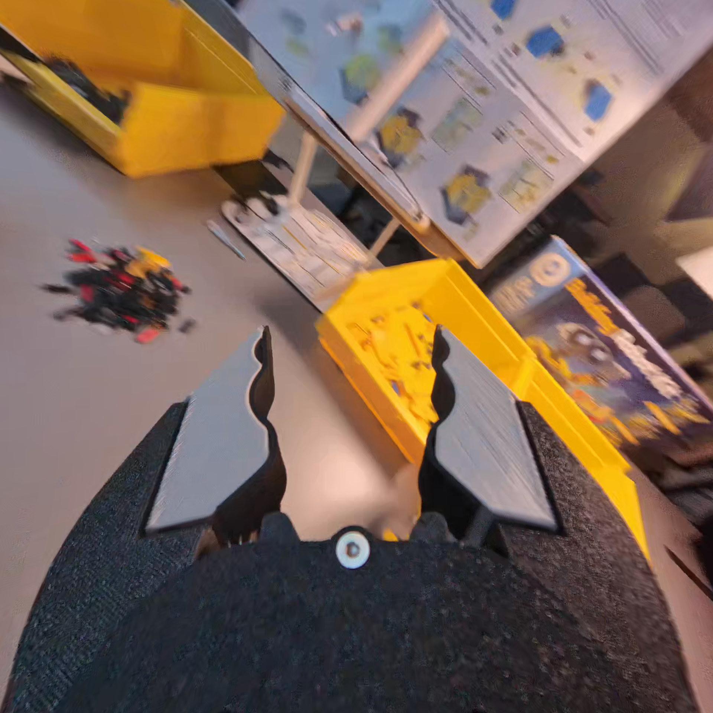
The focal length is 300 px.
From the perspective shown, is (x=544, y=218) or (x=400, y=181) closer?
(x=400, y=181)

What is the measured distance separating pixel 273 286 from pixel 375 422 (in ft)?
0.691

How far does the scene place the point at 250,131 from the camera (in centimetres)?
45.0

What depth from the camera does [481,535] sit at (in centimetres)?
6.4

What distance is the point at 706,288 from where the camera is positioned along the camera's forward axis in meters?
0.384

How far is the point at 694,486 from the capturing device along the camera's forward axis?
1.605 metres

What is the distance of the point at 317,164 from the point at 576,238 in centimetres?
196.8

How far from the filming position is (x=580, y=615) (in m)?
0.047

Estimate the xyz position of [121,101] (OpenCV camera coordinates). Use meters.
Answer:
(-0.302, -0.328, 0.385)

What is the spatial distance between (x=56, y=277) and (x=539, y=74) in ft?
1.535

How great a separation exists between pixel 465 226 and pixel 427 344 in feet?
0.727

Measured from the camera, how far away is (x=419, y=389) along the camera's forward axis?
15.73 inches

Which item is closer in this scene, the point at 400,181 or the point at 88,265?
the point at 88,265

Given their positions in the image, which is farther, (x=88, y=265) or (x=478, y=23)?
(x=478, y=23)

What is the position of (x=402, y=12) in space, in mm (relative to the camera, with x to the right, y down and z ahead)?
(43, -324, 282)

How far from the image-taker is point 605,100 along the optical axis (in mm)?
285

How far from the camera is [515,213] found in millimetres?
302

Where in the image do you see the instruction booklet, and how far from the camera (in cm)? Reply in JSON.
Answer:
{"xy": [442, 115], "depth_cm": 29.8}
